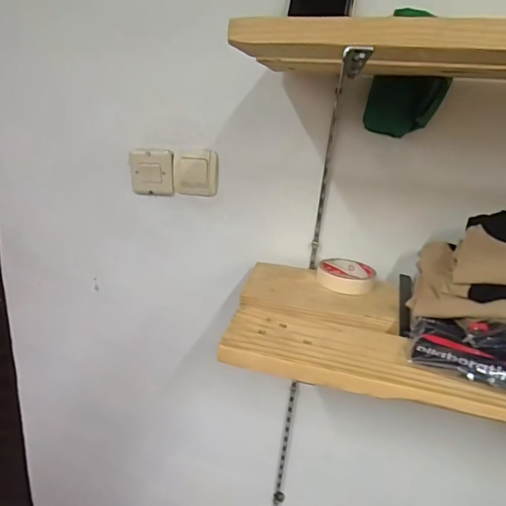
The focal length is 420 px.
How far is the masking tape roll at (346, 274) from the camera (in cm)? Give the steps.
Opposite edges: (316, 269), (375, 281)
Real size ≈ 9.5 cm
Size in pixels = √((375 - 316)² + (281 - 269)²) = 60 px
Distance from the camera = focal length · real size / size in pixels = 420 · 9.5 / 60 = 66.5 cm
